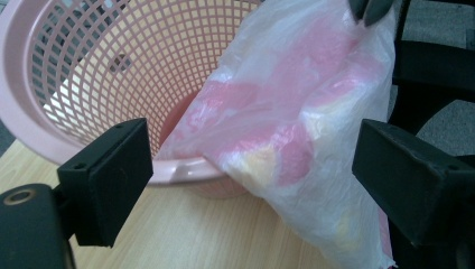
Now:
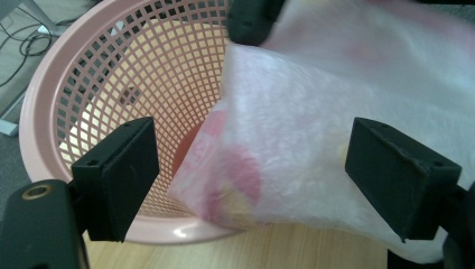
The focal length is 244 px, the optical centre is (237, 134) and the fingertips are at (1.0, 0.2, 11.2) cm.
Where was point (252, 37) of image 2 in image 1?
out of view
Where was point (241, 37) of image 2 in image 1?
out of view
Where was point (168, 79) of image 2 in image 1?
[160, 50]
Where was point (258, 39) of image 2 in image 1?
out of view
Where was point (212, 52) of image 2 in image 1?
[213, 22]
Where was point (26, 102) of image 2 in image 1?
out of view
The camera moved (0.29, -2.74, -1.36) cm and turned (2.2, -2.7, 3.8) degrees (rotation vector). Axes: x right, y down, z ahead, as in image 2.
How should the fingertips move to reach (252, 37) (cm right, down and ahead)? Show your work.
Match in image 1: out of view, so can't triangulate
Estimated depth ≈ 13.5 cm
Right of the camera = (x − centre x) × depth / focal length = (252 − 237) × 13.5 / 244 = 0.8 cm
Down from the camera = (y − centre y) × depth / focal length = (37 − 134) × 13.5 / 244 = -5.4 cm
From the fingertips = (right, down, depth) − fingertips = (0.8, -5.4, 13.5) − (1.0, 0.2, 11.2) = (-0.2, -5.6, 2.3) cm
Is that point where the fingertips would close? no
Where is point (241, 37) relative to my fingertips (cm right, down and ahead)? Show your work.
Match in image 1: out of view, so can't triangulate
Estimated depth ≈ 13.6 cm
Right of the camera = (x − centre x) × depth / focal length = (241 − 237) × 13.6 / 244 = 0.2 cm
Down from the camera = (y − centre y) × depth / focal length = (37 − 134) × 13.6 / 244 = -5.4 cm
From the fingertips = (right, down, depth) − fingertips = (0.2, -5.4, 13.6) − (1.0, 0.2, 11.2) = (-0.8, -5.6, 2.4) cm
Is that point where the fingertips would close? no
